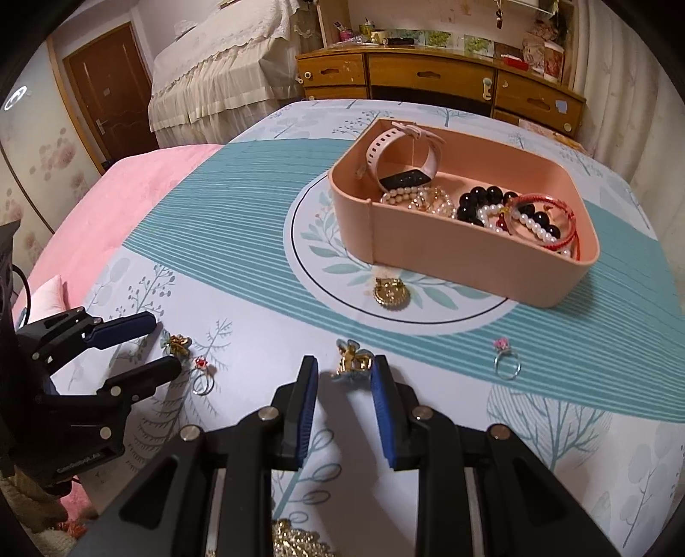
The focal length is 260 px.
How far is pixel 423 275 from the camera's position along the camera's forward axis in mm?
157

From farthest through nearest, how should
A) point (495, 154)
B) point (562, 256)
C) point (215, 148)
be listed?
point (215, 148) > point (495, 154) > point (562, 256)

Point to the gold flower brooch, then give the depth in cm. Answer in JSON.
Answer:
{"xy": [352, 359], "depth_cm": 12.3}

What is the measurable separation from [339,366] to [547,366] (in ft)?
0.394

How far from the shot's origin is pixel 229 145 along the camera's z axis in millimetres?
337

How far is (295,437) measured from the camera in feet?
0.233

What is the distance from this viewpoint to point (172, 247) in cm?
21.5

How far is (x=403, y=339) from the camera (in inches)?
5.41

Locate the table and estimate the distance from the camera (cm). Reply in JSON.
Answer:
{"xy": [240, 239], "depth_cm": 20.1}

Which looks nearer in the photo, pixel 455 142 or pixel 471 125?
pixel 455 142

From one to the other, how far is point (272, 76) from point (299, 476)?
1.384m

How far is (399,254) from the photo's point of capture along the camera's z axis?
151mm

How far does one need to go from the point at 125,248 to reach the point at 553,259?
0.404 metres

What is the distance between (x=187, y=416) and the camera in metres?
0.126

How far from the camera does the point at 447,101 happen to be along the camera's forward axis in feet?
2.383

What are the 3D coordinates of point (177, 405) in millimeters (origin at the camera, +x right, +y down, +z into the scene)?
(-104, 69, 130)

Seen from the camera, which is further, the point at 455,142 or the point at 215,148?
the point at 215,148

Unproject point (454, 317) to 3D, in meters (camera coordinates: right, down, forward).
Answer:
(0.063, 0.013, 0.140)

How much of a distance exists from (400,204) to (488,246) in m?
0.091

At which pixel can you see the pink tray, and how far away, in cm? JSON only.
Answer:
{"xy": [450, 256], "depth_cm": 13.5}
